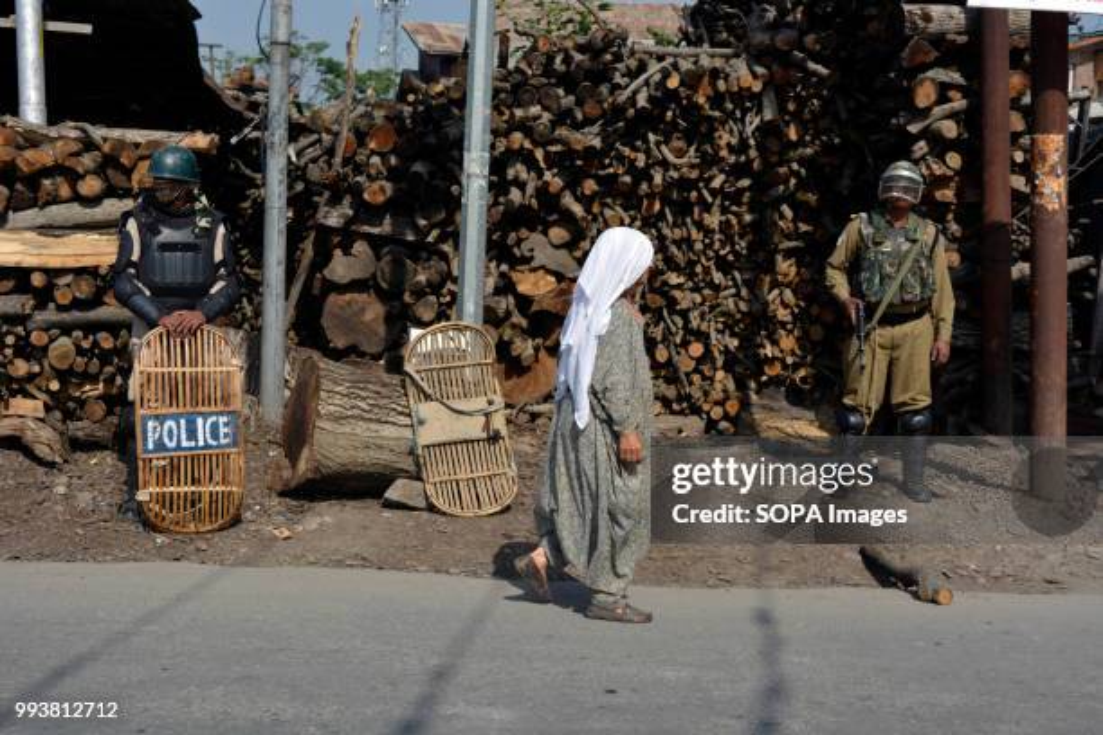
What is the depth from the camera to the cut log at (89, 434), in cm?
906.2
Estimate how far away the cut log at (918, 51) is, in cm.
900.8
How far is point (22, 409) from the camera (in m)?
8.930
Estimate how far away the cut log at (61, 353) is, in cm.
910.2
